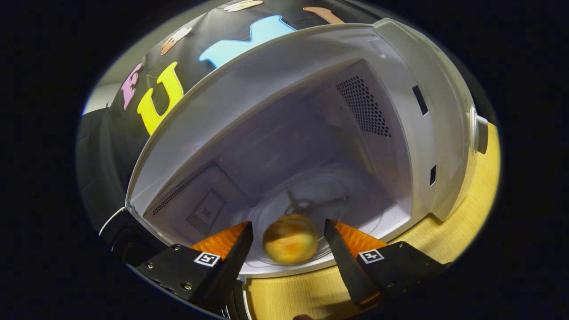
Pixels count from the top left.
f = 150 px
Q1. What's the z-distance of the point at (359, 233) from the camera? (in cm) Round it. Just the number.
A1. 10

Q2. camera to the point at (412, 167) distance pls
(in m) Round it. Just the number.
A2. 0.08

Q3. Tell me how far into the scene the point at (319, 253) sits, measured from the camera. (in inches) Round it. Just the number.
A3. 5

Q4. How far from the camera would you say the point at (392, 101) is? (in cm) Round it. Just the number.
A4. 6

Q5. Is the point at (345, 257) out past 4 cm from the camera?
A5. Yes.

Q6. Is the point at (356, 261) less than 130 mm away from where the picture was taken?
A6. Yes.

